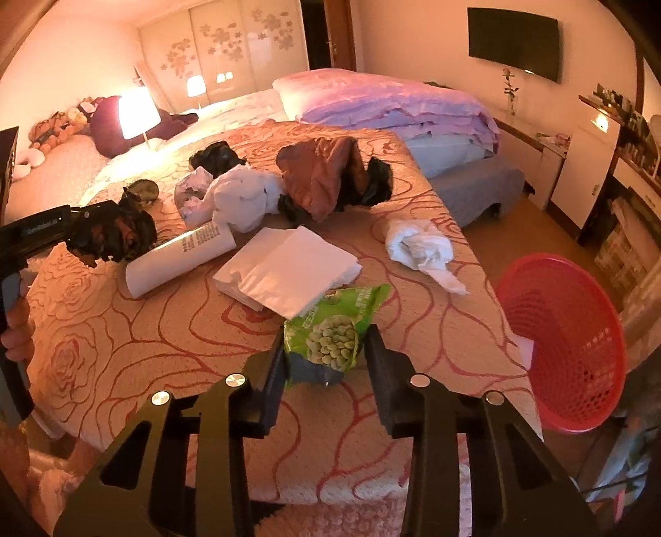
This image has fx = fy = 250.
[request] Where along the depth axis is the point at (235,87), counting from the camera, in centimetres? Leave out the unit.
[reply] 270.7
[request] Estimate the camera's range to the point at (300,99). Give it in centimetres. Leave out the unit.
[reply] 73.9
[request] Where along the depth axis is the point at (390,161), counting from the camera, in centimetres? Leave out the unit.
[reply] 27.5
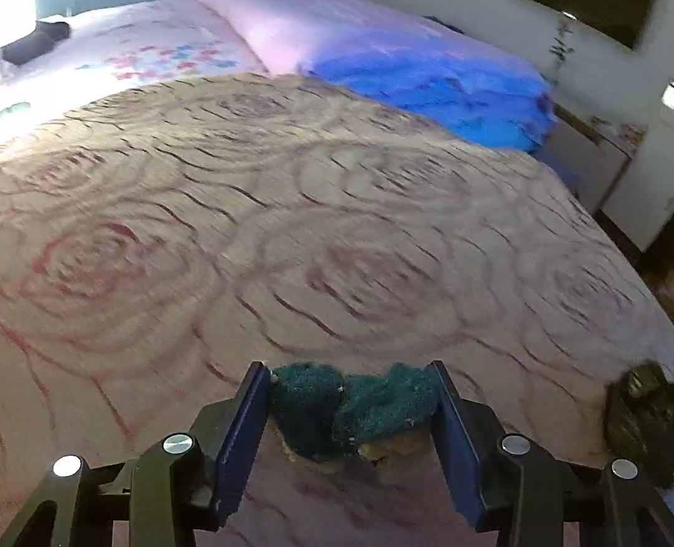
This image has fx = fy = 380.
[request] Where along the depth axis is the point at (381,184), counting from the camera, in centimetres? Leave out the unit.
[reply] 25.7
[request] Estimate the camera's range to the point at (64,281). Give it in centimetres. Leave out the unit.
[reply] 15.4
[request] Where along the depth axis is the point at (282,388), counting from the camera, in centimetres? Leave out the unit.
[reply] 10.8
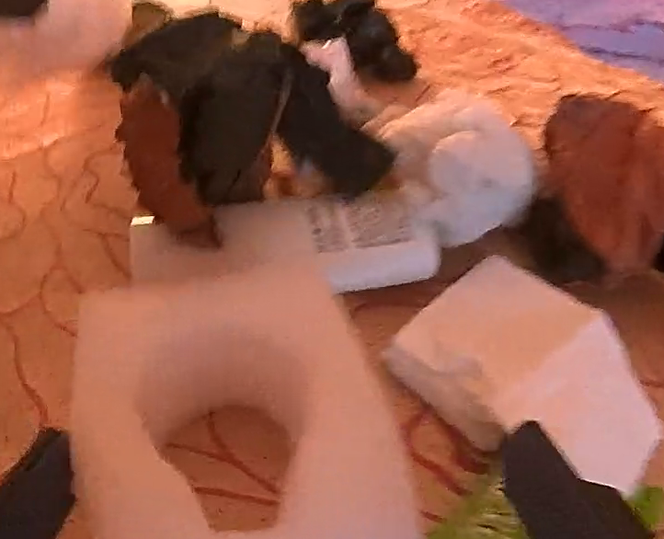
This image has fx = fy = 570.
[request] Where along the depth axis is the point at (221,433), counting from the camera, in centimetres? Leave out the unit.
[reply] 15.1
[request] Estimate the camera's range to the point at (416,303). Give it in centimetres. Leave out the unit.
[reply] 19.2
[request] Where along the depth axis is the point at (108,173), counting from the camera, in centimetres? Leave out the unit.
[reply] 22.1
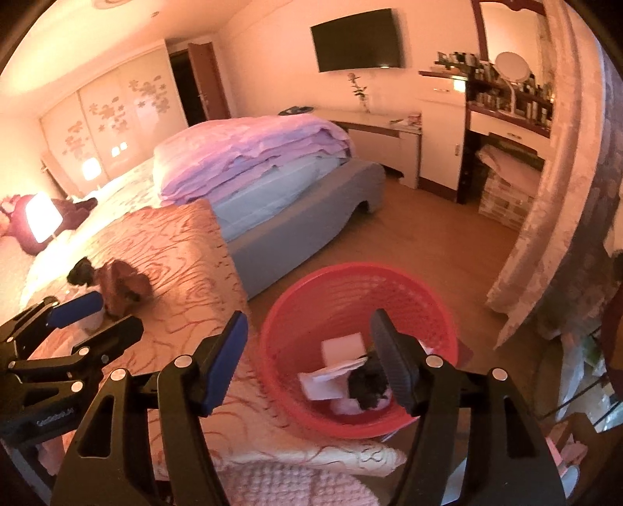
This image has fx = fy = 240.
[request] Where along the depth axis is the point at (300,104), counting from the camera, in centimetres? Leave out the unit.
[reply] 243.4
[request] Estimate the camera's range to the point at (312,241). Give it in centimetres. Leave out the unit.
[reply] 107.1
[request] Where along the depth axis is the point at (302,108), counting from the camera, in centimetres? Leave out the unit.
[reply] 225.4
